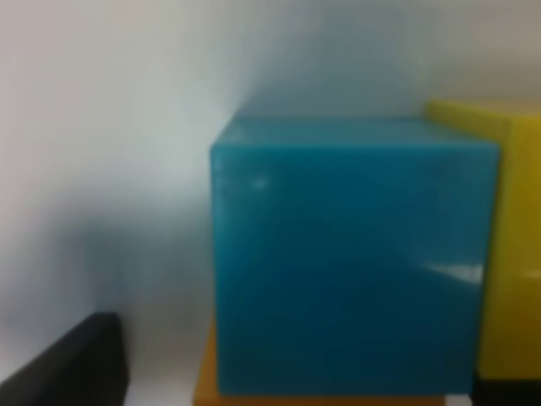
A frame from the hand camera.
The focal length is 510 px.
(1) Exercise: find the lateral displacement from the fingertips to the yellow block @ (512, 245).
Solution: 3.0 cm to the right
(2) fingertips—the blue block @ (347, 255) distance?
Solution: 5.4 cm
